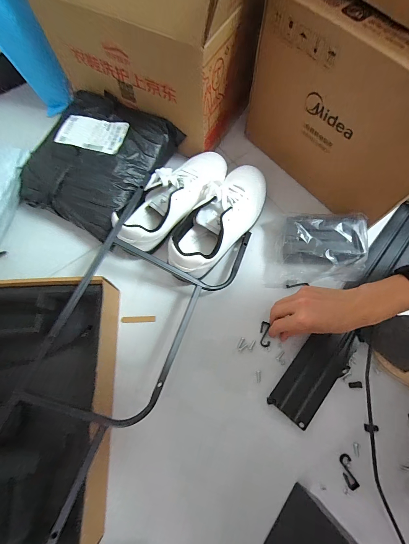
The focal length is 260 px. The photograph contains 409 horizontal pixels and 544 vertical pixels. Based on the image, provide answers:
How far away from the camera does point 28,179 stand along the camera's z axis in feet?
1.618

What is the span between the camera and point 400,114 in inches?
13.41

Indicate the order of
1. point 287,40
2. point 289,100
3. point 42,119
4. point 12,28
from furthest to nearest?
point 42,119, point 12,28, point 289,100, point 287,40

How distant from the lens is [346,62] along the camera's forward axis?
0.346 m

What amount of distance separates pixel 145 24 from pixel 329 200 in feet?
1.388

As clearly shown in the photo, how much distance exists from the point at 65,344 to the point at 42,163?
0.336m

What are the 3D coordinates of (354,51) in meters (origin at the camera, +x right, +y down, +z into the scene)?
(0.191, -0.282, 0.331)

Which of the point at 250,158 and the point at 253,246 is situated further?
the point at 250,158

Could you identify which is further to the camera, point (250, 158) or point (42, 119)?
point (42, 119)

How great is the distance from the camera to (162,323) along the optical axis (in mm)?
463

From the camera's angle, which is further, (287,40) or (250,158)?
(250,158)

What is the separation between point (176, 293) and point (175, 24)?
0.417 metres

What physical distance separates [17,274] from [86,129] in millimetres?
314

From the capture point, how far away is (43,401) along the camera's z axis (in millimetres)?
320

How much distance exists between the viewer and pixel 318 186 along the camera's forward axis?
511 mm

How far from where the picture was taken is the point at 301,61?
0.390 meters

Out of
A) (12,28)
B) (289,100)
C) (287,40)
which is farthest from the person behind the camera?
(12,28)

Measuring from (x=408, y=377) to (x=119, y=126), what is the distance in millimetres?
670

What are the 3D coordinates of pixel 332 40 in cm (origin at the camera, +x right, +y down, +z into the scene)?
(16.7, -30.3, 33.9)

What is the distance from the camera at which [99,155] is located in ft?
1.613

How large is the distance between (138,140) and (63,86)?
262 mm

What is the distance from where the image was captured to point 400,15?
358mm

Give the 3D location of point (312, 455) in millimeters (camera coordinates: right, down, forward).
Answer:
(192, 327, 462)
